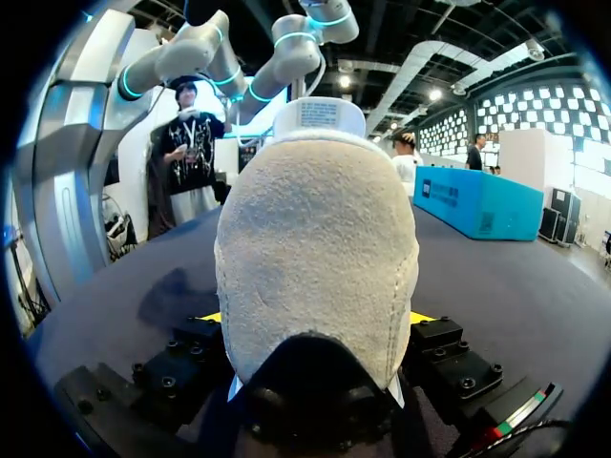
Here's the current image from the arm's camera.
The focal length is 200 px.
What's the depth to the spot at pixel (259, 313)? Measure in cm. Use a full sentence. In this image, the depth of the spot at pixel (259, 313) is roughly 5 cm.
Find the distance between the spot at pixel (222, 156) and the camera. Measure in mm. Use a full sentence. Along the camera's viewing axis, the spot at pixel (222, 156) is 3348 mm out.
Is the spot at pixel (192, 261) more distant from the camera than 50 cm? No.
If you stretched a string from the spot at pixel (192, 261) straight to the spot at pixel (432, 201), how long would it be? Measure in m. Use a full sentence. The real-world distance between the spot at pixel (192, 261) and the spot at pixel (432, 201) is approximately 0.59 m.
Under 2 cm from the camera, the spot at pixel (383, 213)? No.
